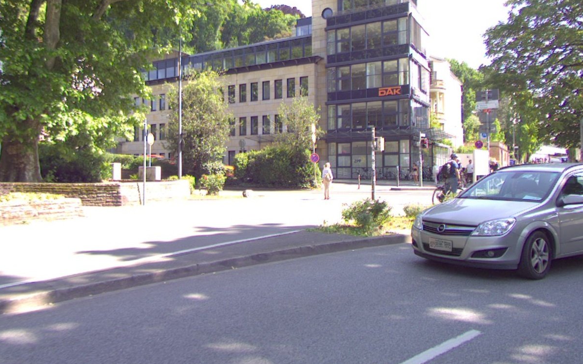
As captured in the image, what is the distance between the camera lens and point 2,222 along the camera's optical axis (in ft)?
33.2

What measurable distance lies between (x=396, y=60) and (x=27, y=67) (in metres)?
31.0

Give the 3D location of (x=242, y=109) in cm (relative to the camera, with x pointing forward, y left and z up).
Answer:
(4906, 511, 711)

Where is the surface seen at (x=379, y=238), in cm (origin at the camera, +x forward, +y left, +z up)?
(925, -158, -99)

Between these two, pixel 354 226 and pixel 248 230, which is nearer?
pixel 248 230

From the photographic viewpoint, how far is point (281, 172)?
32553 millimetres

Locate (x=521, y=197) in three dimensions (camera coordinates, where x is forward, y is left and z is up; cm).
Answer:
(737, -320, -19)

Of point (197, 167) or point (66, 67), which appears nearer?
point (66, 67)

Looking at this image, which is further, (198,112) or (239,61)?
(239,61)

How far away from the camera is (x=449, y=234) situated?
7.03 meters

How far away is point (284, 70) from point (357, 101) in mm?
8156

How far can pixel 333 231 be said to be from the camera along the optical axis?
974 centimetres

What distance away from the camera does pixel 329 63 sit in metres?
43.9

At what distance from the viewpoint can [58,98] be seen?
1842 cm

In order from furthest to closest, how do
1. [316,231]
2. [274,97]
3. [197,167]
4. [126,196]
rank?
[274,97]
[197,167]
[126,196]
[316,231]

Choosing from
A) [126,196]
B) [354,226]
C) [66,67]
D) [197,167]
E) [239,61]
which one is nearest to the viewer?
[354,226]

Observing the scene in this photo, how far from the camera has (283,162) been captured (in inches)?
1282

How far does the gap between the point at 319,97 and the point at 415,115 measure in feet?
30.7

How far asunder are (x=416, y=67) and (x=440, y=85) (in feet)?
88.0

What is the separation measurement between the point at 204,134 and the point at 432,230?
2962 centimetres

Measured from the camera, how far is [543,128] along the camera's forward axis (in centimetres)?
5313

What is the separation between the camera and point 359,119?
51.0 m

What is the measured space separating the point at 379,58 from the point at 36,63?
30.8 meters
